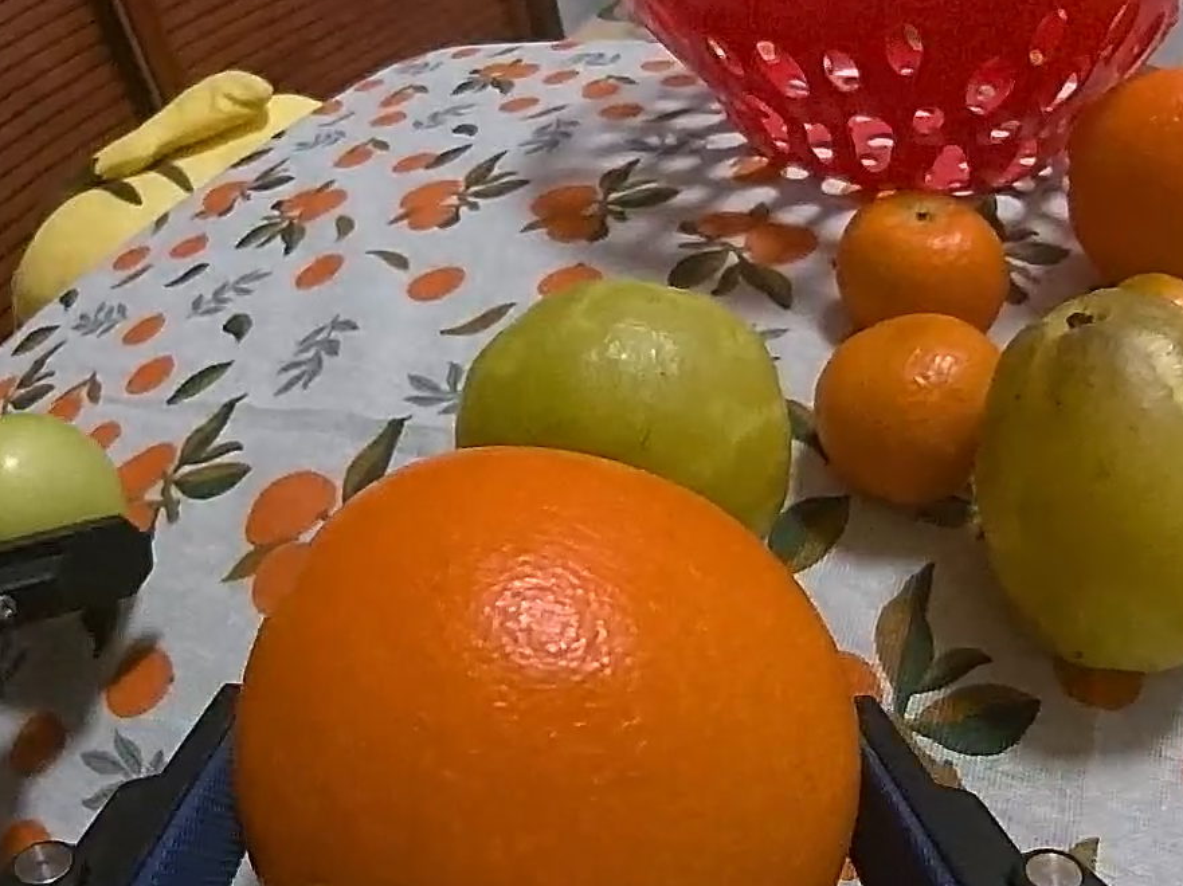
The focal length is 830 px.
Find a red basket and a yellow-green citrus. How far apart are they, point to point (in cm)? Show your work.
Red basket: pixel (893, 16), depth: about 17.5 cm
Yellow-green citrus: pixel (622, 394), depth: about 12.8 cm
Gap in the image plane: about 13.0 cm
Depth gap = 17.5 - 12.8 = 4.7 cm
Straight-line distance = sqrt(gap in the image plane^2 + depth gap^2) = sqrt(13.0^2 + 4.7^2) = 13.8 cm
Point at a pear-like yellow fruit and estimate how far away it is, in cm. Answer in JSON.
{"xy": [1127, 478], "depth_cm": 9.9}
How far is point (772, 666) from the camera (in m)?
0.081
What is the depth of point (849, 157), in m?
0.245
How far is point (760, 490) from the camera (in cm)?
13.4
